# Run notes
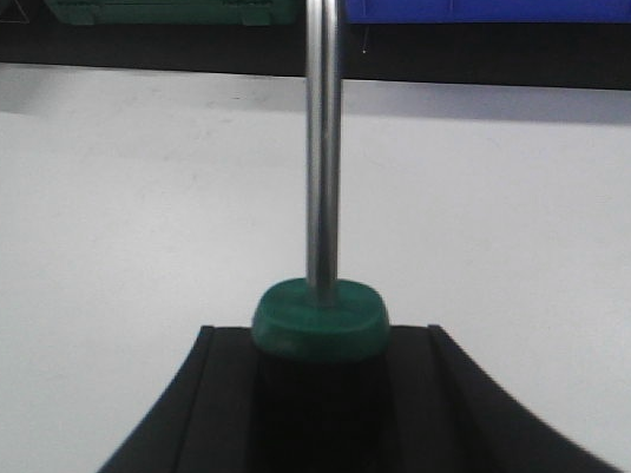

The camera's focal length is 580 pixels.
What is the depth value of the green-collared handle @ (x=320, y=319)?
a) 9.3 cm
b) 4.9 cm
a) 9.3 cm
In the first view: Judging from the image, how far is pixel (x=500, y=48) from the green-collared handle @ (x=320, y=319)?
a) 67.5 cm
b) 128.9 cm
a) 67.5 cm
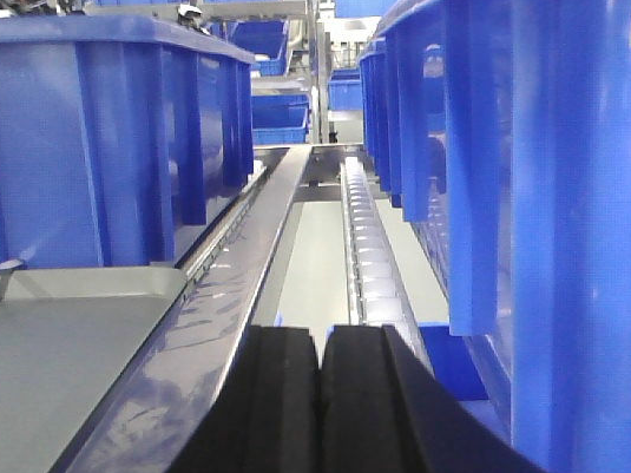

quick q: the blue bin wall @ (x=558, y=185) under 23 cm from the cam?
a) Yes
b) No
a) Yes
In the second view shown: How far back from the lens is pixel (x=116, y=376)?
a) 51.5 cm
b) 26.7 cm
b) 26.7 cm
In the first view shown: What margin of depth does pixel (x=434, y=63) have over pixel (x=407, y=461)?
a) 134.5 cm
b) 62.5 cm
b) 62.5 cm
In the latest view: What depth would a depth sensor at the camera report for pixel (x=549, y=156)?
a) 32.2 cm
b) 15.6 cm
b) 15.6 cm
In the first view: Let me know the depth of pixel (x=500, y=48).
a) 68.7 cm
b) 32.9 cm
a) 68.7 cm
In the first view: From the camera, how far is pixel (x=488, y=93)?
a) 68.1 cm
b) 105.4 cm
a) 68.1 cm
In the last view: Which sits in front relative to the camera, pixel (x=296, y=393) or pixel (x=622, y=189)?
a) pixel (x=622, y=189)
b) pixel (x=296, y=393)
b) pixel (x=296, y=393)
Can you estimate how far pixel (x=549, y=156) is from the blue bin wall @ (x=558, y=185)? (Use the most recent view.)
0.8 cm
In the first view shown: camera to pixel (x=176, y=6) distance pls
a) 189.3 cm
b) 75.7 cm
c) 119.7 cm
b) 75.7 cm
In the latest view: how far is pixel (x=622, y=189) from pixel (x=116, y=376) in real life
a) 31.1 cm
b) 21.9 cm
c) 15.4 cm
b) 21.9 cm
